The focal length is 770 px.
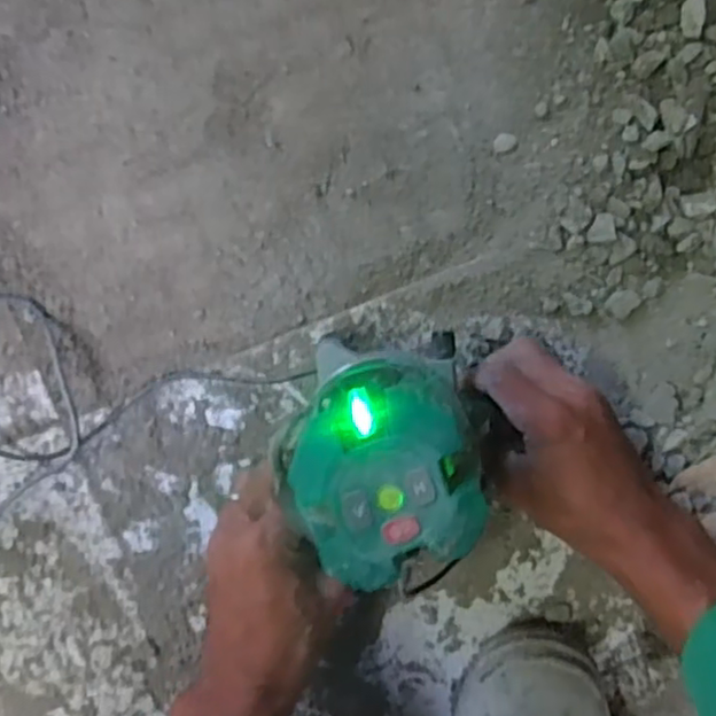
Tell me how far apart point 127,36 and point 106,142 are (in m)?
0.068

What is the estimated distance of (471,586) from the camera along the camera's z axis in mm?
520

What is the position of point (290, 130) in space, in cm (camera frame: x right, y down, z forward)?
(-3.9, -14.6, 50.3)

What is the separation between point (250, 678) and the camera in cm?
42.9

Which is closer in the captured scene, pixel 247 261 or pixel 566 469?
pixel 566 469

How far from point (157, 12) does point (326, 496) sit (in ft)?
1.140

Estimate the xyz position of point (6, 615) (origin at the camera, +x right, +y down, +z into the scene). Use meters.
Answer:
(-0.222, 0.167, 0.533)

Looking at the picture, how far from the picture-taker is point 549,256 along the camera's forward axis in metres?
0.487

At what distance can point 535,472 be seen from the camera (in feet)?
1.418

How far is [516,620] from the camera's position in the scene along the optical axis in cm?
52.1

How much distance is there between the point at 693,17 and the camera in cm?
48.1

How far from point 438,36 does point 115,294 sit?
0.870ft

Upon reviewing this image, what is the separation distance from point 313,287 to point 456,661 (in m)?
0.272

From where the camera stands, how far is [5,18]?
1.661ft

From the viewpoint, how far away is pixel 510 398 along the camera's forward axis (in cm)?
43.9

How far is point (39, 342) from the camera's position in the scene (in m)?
0.513

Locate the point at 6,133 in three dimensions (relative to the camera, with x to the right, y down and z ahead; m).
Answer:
(-0.212, -0.139, 0.509)

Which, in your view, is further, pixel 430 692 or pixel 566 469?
pixel 430 692

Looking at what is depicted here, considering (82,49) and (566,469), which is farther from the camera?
(82,49)

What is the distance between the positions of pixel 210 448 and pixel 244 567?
0.100 meters

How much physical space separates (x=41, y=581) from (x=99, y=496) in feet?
0.221
